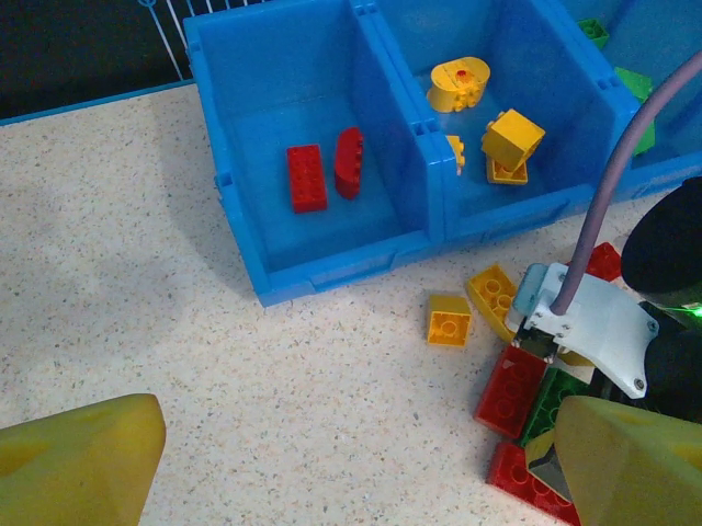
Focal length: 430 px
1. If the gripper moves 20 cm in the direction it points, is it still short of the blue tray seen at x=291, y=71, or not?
yes
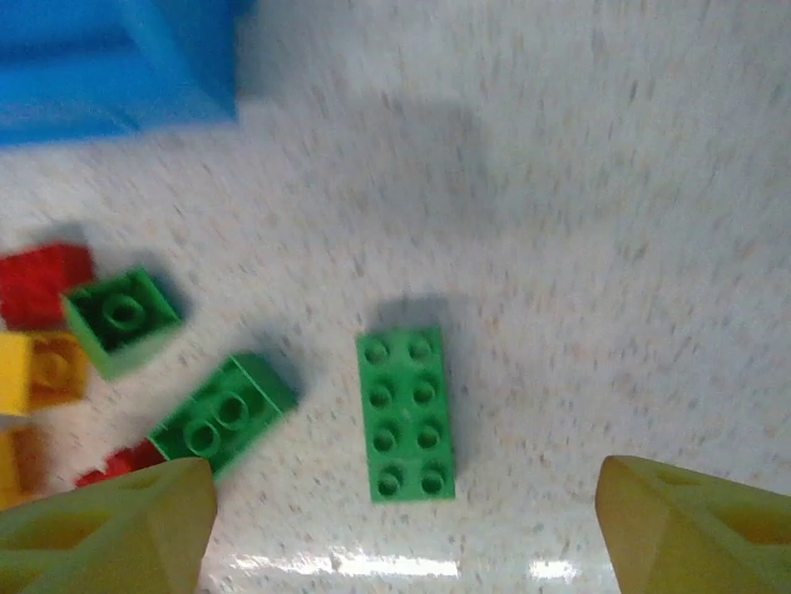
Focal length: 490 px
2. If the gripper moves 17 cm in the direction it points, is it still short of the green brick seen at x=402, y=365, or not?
no
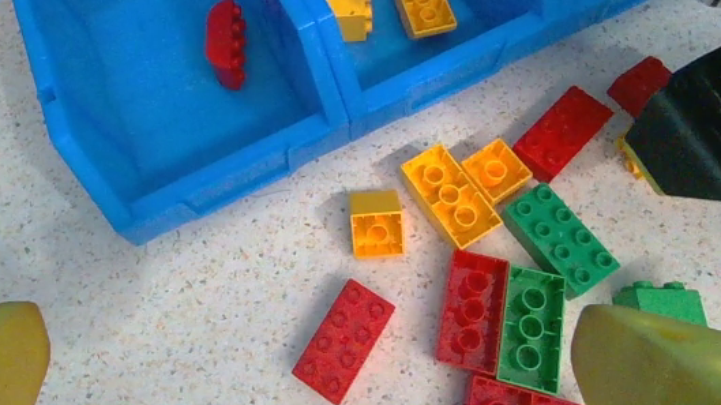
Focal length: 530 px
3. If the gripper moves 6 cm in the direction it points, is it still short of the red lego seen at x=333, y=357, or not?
yes
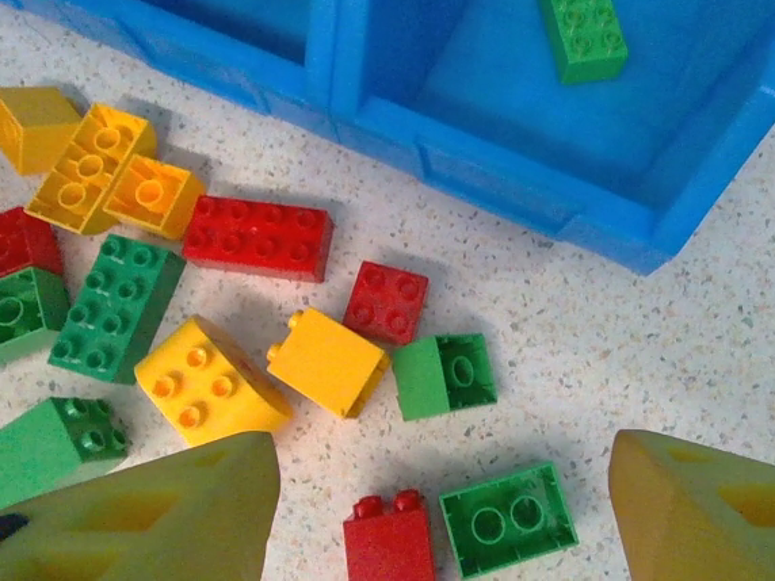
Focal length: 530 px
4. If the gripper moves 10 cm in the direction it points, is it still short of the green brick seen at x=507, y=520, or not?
no
